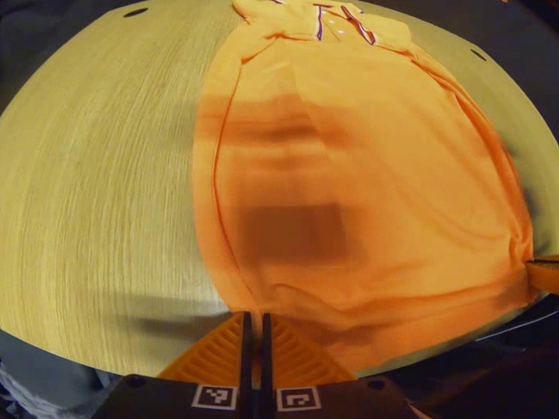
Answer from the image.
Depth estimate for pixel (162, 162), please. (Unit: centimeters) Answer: 17.1 centimeters.
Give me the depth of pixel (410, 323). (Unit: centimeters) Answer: 13.9 centimeters.
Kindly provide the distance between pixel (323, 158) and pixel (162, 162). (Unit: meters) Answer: 0.122 meters.
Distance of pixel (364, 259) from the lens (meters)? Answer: 0.156 meters.
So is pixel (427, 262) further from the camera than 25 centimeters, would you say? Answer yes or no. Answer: No.
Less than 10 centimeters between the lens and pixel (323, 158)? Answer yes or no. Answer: No.
